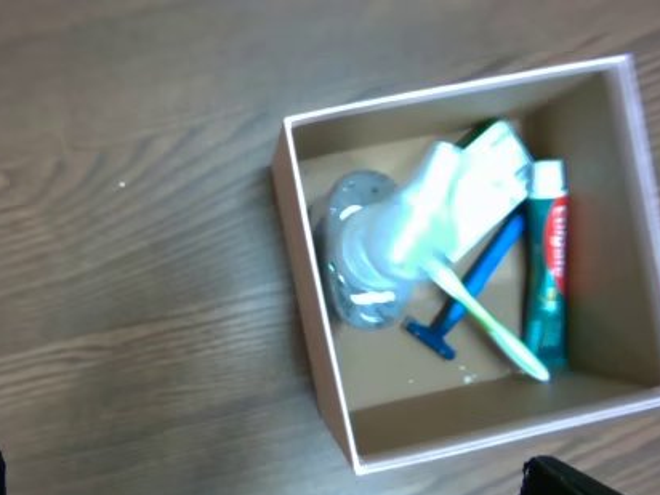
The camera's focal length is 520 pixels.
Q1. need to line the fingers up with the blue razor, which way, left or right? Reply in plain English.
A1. To bring the tool in line with the blue razor, nudge it right.

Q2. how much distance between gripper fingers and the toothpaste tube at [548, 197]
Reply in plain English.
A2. Measured at the fingertips, my distance to the toothpaste tube at [548, 197] is 12.4 in.

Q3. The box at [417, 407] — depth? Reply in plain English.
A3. In camera coordinates, the box has a depth of 13.6 in.

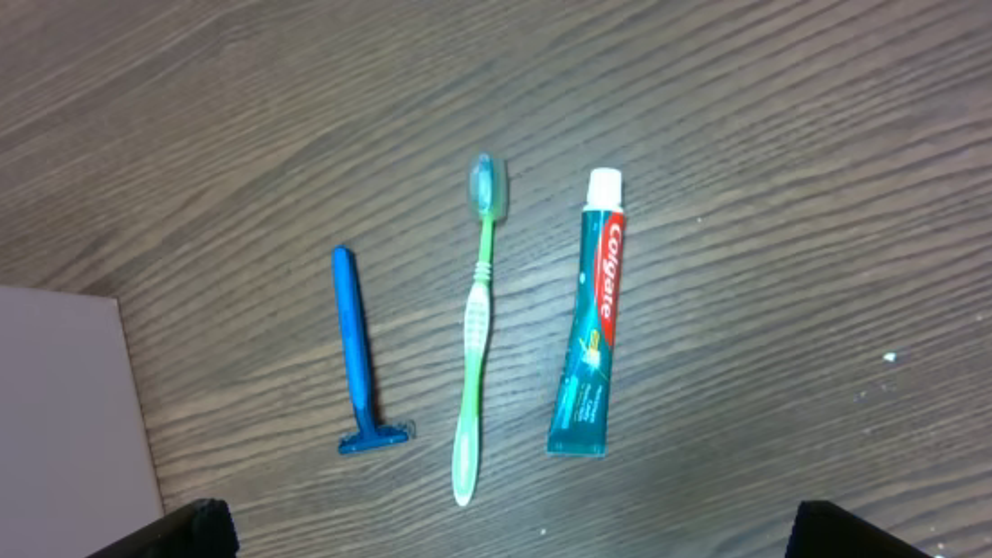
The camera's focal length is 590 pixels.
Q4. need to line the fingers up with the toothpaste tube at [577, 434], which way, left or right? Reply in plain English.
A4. To bring the tool in line with the toothpaste tube, nudge it right.

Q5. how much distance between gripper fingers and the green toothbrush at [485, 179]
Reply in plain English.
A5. Measured at the fingertips, my distance to the green toothbrush is 9.5 in.

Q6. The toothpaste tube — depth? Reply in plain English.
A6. In camera coordinates, the toothpaste tube has a depth of 11.6 in.

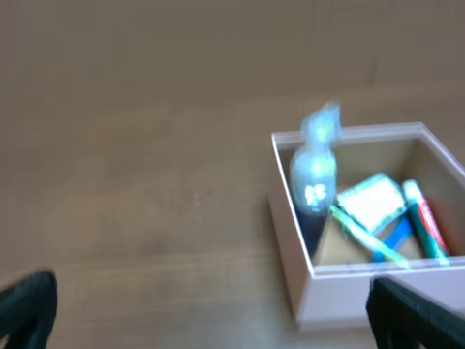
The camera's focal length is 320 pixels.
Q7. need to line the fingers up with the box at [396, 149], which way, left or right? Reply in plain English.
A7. To bring the tool in line with the box, nudge it right.

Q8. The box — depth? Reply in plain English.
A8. In camera coordinates, the box has a depth of 15.8 in.

